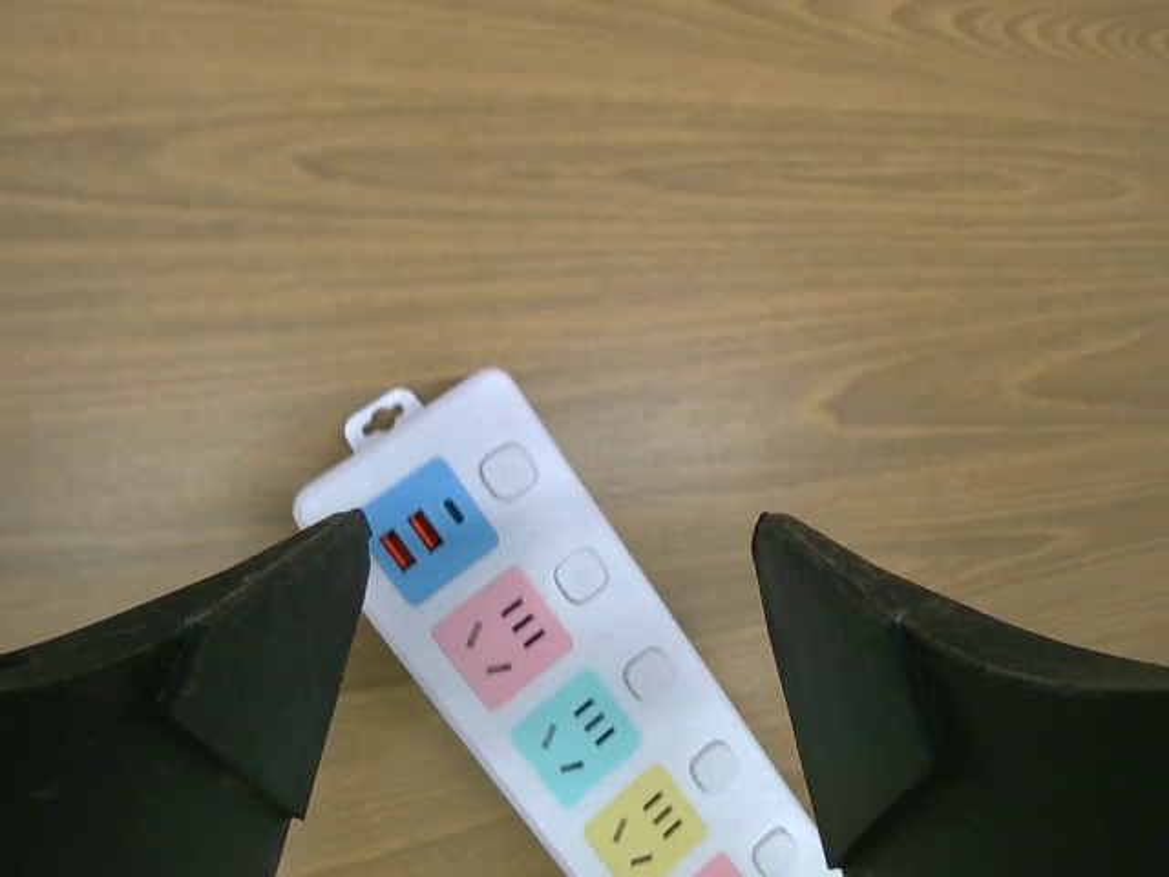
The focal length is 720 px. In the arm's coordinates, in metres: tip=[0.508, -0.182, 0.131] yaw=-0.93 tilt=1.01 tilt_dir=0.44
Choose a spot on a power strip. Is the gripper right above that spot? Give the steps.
Power strip: pixel (508, 598)
Going straight down, the gripper lands at: (495, 523)
Gap right in the image ≈ 0.003 m
Gap up in the image ≈ -0.024 m
Image right, in the arm's axes = (cos(yaw), sin(yaw)) = (cos(-0.93), sin(-0.93)) = (0.598, -0.802)
Image up, in the arm's axes = (-sin(yaw), cos(yaw)) = (0.802, 0.598)
Move = gap right × image right + gap up × image up = 0.003 × (0.598, -0.802) + (-0.024) × (0.802, 0.598) = (-0.017, -0.017) m
New position = tip + move = (0.508, -0.182) + (-0.017, -0.017) = (0.491, -0.199) m
Distance to move = √((-0.017)² + (-0.017)²) = 0.024 m
Lined up (within 0.02 m)? 0.024 ≥ 0.02, so no
